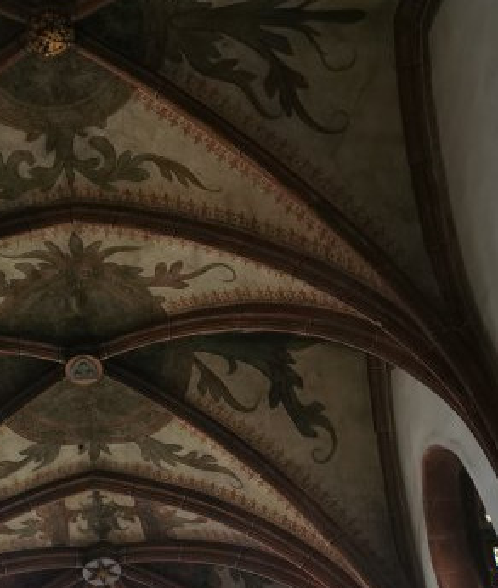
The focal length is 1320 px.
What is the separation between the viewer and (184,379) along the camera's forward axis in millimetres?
12776

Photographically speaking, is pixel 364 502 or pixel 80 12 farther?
pixel 364 502

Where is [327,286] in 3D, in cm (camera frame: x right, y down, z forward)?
(62, -6, 1066)

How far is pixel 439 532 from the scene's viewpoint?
11.2 m

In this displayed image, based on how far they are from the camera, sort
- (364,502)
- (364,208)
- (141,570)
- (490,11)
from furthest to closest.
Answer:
(141,570) > (364,502) > (364,208) > (490,11)

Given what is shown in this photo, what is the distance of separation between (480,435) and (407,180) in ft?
7.96

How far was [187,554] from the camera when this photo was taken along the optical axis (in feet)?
46.0

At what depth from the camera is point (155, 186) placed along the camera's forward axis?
11.1 meters

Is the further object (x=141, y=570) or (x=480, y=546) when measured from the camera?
(x=141, y=570)

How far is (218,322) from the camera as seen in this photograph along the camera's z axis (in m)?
11.8

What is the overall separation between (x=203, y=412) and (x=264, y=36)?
12.9 ft

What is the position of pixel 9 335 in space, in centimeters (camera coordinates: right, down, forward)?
(-220, 38, 1202)

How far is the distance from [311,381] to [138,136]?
3136mm

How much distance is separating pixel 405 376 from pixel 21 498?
13.6 ft

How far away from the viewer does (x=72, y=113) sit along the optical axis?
10741 millimetres

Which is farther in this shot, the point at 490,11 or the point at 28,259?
the point at 28,259

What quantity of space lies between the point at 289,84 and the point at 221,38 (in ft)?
2.16

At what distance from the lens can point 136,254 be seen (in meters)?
11.7

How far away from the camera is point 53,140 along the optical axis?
1086 centimetres

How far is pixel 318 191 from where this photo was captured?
10644 millimetres

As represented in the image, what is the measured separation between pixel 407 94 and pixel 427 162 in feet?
1.85

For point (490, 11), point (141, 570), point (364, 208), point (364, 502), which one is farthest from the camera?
point (141, 570)

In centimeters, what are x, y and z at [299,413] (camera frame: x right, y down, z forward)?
(48, 114, 1266)
